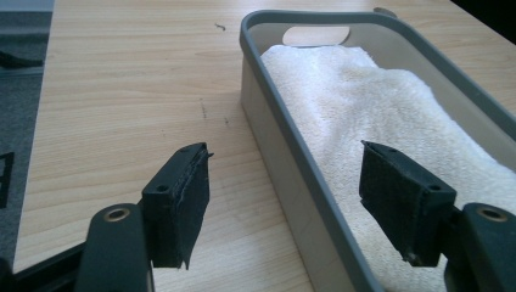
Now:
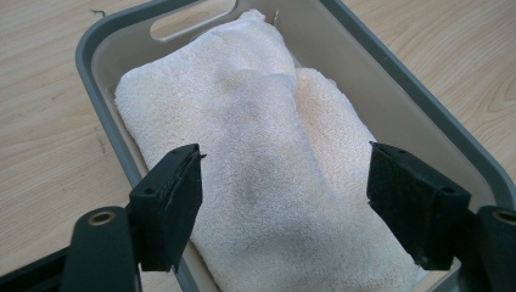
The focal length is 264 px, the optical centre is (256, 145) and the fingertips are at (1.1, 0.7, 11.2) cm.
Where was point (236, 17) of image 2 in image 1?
[347, 47]
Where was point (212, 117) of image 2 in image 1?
[338, 92]
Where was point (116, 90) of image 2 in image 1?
[264, 54]
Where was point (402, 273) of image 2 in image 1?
out of view
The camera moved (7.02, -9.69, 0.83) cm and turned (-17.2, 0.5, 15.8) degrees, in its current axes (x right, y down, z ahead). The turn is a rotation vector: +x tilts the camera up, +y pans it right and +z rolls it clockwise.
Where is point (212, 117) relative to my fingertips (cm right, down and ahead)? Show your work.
Match in image 1: (338, 92)
Lens distortion: small
Corrected for the turn = (338, 92) rotated by (17.2, -0.5, -15.8) degrees = (314, -21)
Disparity in y = -21 − 117 = -138 px
Pixels from centre = -21 − 145 = -166 px
Depth = (focal length × move down − pixels from centre × move ahead) / disparity = (264 × (-9.69) − (-166) × 0.83) / (-138) = (-2558.16 − (-137.78)) / (-138) = -2420.38 / (-138) = 17.5 cm
Right of the camera = (x − centre x) × depth / focal length = (212 − 256) × 17.5 / 264 = -2.9 cm
Down from the camera = (y − centre y) × depth / focal length = (117 − 145) × 17.5 / 264 = -1.9 cm
From the fingertips = (right, down, depth) − fingertips = (-2.9, -1.9, 17.5) − (1.1, 0.7, 11.2) = (-4.0, -2.6, 6.3) cm
If I closed now, would that point be between the fingertips? no
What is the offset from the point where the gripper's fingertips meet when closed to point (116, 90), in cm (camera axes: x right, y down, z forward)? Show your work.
Match in image 1: (264, 54)
Lens distortion: small
Corrected for the turn = (264, 54) rotated by (17.2, -0.5, -15.8) degrees = (221, -45)
Disparity in y = -45 − 90 = -135 px
Pixels from centre = -45 − 145 = -190 px
Depth = (focal length × move down − pixels from centre × move ahead) / disparity = (264 × (-9.69) − (-190) × 0.83) / (-135) = (-2558.16 − (-157.7)) / (-135) = -2400.46 / (-135) = 17.8 cm
Right of the camera = (x − centre x) × depth / focal length = (116 − 256) × 17.8 / 264 = -9.4 cm
Down from the camera = (y − centre y) × depth / focal length = (90 − 145) × 17.8 / 264 = -3.7 cm
From the fingertips = (right, down, depth) − fingertips = (-9.4, -3.7, 17.8) − (1.1, 0.7, 11.2) = (-10.5, -4.4, 6.6) cm
If I closed now, would that point be between the fingertips? no
